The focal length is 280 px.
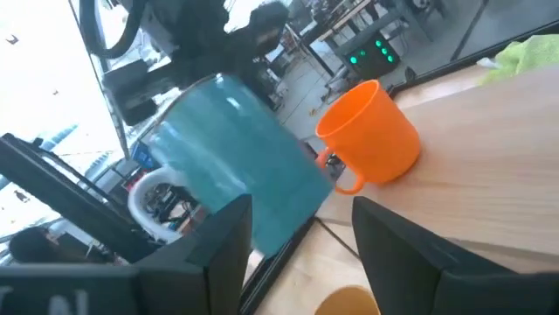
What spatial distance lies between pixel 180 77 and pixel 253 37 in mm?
79

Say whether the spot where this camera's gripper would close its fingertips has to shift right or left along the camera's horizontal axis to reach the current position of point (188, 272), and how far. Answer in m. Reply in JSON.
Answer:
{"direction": "left", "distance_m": 0.025}

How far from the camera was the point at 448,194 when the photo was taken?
0.808 feet

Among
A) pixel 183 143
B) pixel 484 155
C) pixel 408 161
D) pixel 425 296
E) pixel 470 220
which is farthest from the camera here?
pixel 408 161

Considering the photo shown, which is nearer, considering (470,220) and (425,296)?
(425,296)

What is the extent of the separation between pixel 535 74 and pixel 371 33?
11.486 ft

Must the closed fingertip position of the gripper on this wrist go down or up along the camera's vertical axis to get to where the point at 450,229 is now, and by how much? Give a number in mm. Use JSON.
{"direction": "down", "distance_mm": 38}

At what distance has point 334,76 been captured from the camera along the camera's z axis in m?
4.534

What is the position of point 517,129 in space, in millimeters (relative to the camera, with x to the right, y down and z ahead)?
(201, -24, 240)

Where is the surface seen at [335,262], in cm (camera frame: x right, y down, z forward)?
(10.1, 19.1, 51.9)

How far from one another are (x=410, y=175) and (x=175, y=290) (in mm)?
301

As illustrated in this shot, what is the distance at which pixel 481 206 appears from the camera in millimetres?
215

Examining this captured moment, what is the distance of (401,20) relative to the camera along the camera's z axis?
341.5cm

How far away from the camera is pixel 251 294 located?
62.6 cm

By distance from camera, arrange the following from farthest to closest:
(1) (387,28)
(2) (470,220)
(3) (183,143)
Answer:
(1) (387,28) → (2) (470,220) → (3) (183,143)

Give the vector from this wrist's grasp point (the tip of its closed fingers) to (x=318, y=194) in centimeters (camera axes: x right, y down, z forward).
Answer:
(1.6, 0.8, 9.0)

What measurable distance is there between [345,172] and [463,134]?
0.156m

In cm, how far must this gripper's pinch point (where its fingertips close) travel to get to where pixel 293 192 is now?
8.3

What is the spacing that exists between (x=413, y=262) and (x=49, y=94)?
377.2 centimetres

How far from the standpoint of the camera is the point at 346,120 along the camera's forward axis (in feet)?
1.160

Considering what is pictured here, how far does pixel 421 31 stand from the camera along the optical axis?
10.845ft

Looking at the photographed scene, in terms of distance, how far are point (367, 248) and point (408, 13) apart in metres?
3.943

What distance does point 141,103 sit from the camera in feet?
0.741

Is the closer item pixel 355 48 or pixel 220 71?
pixel 220 71

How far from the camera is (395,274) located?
7.5 centimetres

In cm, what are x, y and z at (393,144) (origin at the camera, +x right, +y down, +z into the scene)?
(11.6, -1.2, 29.1)

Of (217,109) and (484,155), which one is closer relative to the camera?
(217,109)
